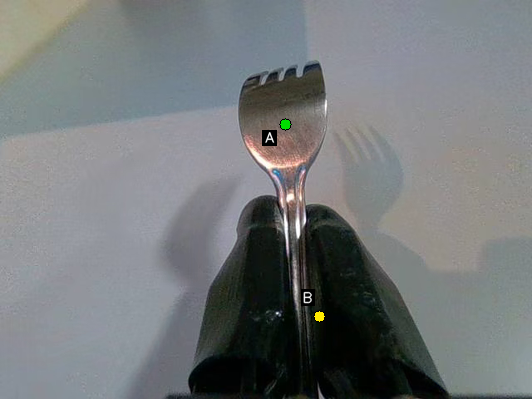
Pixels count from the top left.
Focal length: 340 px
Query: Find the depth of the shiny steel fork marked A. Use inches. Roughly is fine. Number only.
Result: 4
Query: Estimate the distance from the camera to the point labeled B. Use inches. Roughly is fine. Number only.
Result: 3
